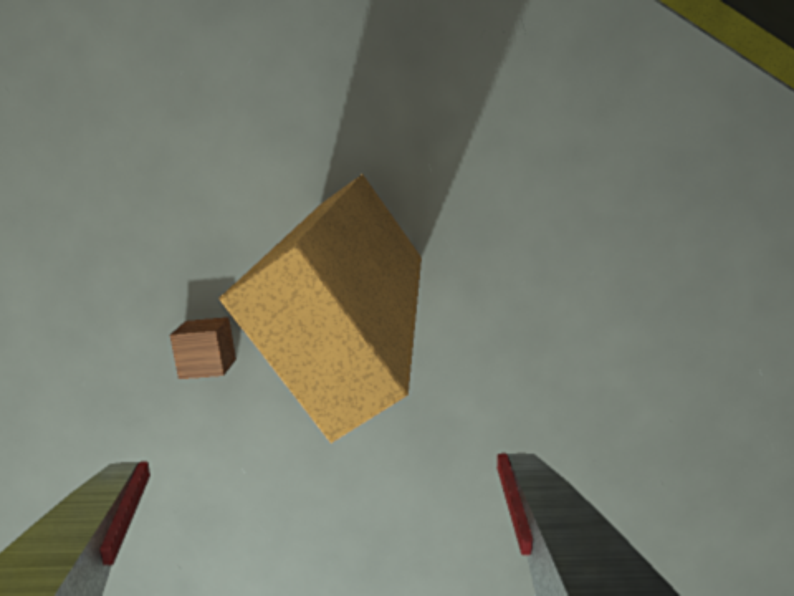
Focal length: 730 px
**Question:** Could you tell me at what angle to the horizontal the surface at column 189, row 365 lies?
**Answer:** 0 degrees

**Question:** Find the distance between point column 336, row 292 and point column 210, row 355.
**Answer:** 24 cm

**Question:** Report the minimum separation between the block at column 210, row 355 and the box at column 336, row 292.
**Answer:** 10 cm

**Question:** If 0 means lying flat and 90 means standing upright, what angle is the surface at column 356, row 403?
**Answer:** 0 degrees

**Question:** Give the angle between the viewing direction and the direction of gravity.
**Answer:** 16 degrees

